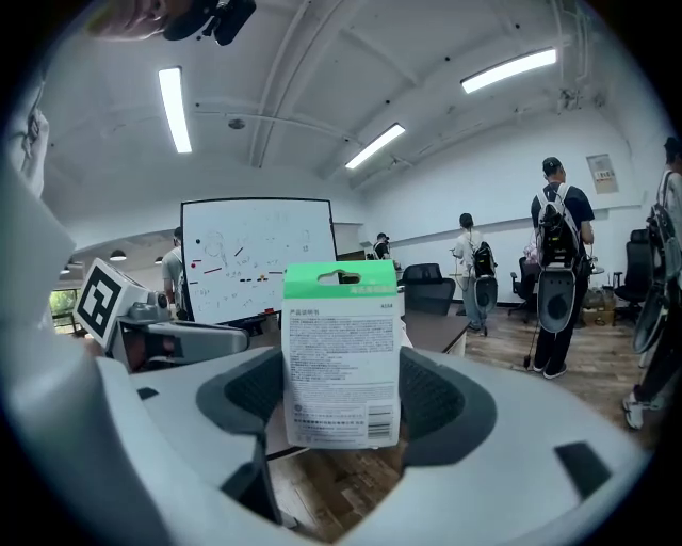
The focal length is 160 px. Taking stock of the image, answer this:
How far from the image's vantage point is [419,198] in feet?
9.919

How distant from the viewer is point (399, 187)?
3355 mm

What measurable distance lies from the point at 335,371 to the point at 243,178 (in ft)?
12.301

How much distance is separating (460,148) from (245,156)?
4.141 meters

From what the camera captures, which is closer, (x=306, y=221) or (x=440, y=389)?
(x=440, y=389)

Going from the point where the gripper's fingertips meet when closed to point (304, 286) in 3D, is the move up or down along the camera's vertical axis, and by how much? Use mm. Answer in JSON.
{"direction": "up", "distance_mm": 44}

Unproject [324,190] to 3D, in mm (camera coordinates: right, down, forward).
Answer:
(-398, -1959, 3664)

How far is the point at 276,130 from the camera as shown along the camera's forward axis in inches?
80.74

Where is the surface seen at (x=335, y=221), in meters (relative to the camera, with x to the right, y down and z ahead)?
(-0.140, -1.217, 3.851)

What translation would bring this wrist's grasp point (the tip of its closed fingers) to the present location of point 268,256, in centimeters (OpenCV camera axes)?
(-52.9, -15.8, 101.4)

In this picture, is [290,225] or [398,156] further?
[398,156]

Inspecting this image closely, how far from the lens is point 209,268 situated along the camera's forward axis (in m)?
0.911

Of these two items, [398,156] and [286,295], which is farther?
[398,156]

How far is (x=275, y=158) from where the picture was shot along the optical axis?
2.799m

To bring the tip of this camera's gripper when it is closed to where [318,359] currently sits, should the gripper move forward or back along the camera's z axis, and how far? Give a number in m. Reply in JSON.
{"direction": "back", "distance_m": 0.024}

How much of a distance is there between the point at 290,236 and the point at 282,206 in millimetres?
245

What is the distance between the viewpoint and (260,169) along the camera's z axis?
111.49 inches

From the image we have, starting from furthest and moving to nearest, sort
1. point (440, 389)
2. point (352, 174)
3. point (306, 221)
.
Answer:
point (352, 174) → point (306, 221) → point (440, 389)

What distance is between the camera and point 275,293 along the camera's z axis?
1142 millimetres

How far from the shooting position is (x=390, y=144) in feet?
8.330

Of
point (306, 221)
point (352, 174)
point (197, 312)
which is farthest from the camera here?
point (352, 174)

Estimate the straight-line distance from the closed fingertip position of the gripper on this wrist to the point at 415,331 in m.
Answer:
0.759

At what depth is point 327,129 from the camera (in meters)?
2.076

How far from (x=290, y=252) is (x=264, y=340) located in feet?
2.173

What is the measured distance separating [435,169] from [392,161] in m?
0.861

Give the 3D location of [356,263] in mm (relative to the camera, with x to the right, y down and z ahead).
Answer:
(9, -4, 96)

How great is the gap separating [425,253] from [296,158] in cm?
341.4
